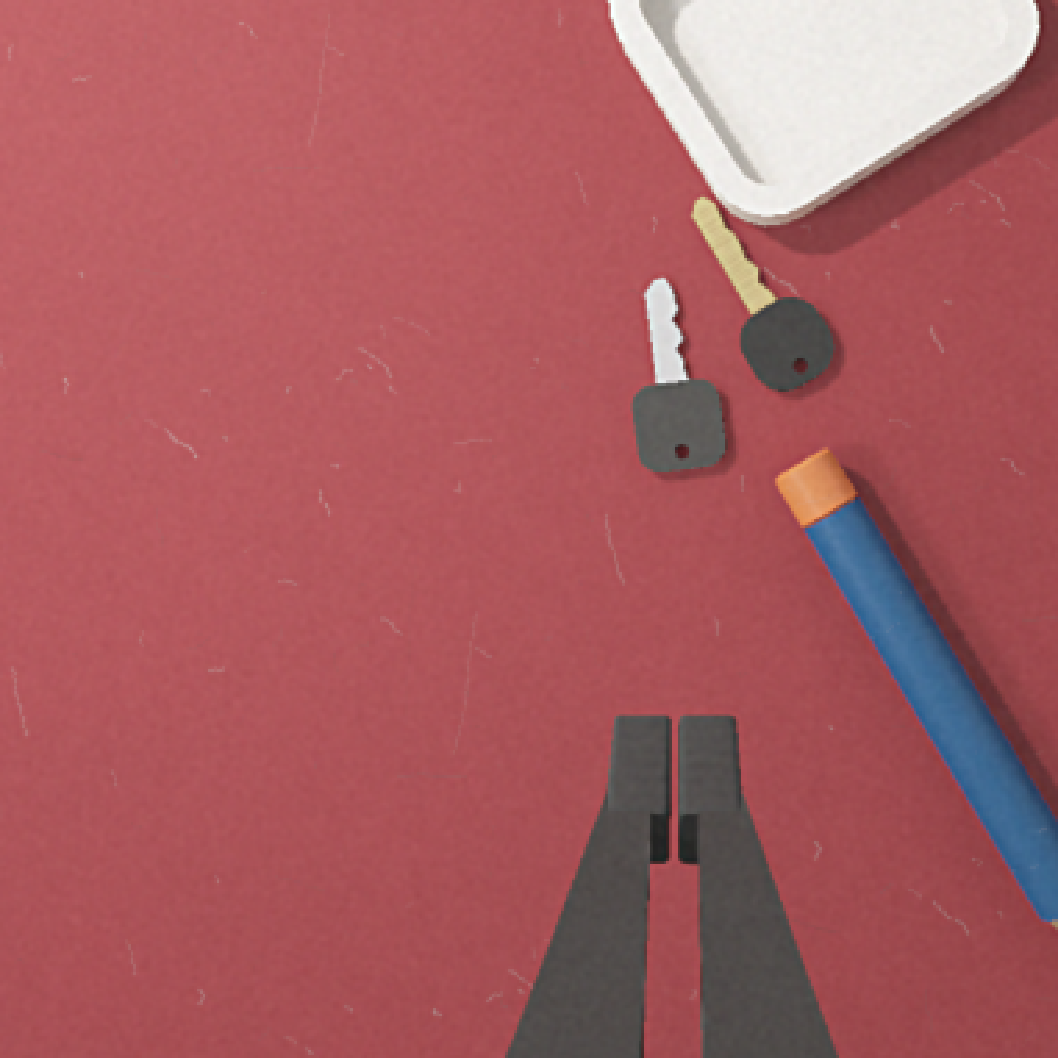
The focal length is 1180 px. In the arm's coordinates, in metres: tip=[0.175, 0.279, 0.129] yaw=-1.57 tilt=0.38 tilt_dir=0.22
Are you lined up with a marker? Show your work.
Marker: at (948, 703)
Going straight down, the gripper lands at: (728, 609)
Offset right in the image ≈ 0.054 m
Offset up in the image ≈ -0.020 m
Image right, in the arm's axes = (cos(yaw), sin(yaw)) = (cos(-1.57), sin(-1.57)) = (0.001, -1.000)
Image up, in the arm's axes = (-sin(yaw), cos(yaw)) = (1.000, 0.001)
Move = offset right * image right + offset up * image up = 0.054 * (0.001, -1.000) + (-0.020) * (1.000, 0.001) = (-0.020, -0.054) m
Target = tip + move = (0.175, 0.279) + (-0.020, -0.054) = (0.155, 0.225) m
Length of the move = sqrt((-0.020)^2 + (-0.054)^2) = 0.058 m
Lined up (within 0.02 m)? 0.058 >= 0.02, so no
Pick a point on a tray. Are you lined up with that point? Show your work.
Tray: at (823, 18)
Going straight down, the gripper lands at: (728, 609)
Offset right in the image ≈ 0.023 m
Offset up in the image ≈ 0.156 m
Image right, in the arm's axes = (cos(yaw), sin(yaw)) = (cos(-1.57), sin(-1.57)) = (0.001, -1.000)
Image up, in the arm's axes = (-sin(yaw), cos(yaw)) = (1.000, 0.001)
Move = offset right * image right + offset up * image up = 0.023 * (0.001, -1.000) + 0.156 * (1.000, 0.001) = (0.156, -0.023) m
Target = tip + move = (0.175, 0.279) + (0.156, -0.023) = (0.331, 0.256) m
Length of the move = sqrt(0.156^2 + (-0.023)^2) = 0.158 m
Lined up (within 0.02 m)? 0.158 >= 0.02, so no
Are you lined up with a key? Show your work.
Key: at (676, 401)
Going straight down, the gripper lands at: (728, 609)
Offset right in the image ≈ -0.014 m
Offset up in the image ≈ 0.055 m
Image right, in the arm's axes = (cos(yaw), sin(yaw)) = (cos(-1.57), sin(-1.57)) = (0.001, -1.000)
Image up, in the arm's axes = (-sin(yaw), cos(yaw)) = (1.000, 0.001)
Move = offset right * image right + offset up * image up = -0.014 * (0.001, -1.000) + 0.055 * (1.000, 0.001) = (0.055, 0.014) m
Target = tip + move = (0.175, 0.279) + (0.055, 0.014) = (0.230, 0.293) m
Length of the move = sqrt(0.055^2 + 0.014^2) = 0.057 m
Lined up (within 0.02 m)? 0.057 >= 0.02, so no
